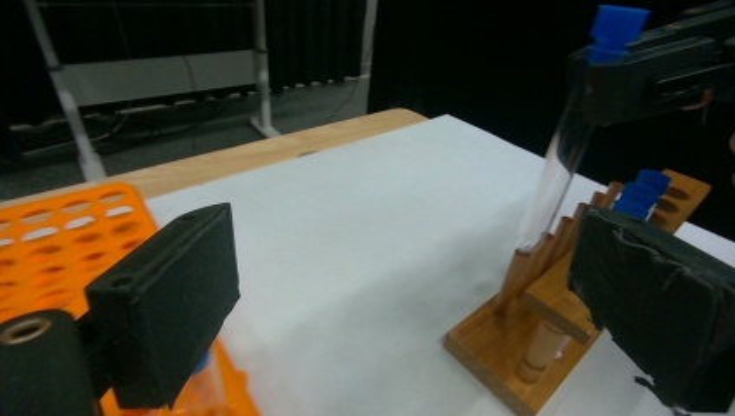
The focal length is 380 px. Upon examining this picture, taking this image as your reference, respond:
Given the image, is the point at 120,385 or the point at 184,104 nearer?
the point at 120,385

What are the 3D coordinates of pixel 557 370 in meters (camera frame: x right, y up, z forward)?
(0.119, -0.102, 0.236)

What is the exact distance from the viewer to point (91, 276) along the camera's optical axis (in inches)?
8.56

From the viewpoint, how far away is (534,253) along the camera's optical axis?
0.24 m

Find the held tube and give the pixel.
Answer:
(559, 160)

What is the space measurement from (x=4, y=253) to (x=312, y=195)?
0.776ft

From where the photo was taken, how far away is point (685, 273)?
0.06m

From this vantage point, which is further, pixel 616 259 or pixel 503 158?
pixel 503 158

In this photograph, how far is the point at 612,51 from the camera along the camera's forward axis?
144 mm

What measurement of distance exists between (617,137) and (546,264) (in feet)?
2.28

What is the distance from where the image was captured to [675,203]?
0.28 metres

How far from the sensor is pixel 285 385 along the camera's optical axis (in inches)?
8.91

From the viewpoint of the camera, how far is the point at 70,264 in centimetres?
22.4

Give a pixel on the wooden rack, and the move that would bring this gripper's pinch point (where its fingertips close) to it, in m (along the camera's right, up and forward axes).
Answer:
(510, 345), offset (0.084, -0.083, 0.134)

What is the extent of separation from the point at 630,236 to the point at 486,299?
24.0 centimetres

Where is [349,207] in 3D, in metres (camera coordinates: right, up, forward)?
(-0.019, 0.002, 0.382)

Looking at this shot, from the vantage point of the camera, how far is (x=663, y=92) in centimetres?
13.7

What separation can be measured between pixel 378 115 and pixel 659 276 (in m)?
0.60

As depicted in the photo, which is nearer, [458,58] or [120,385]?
[120,385]
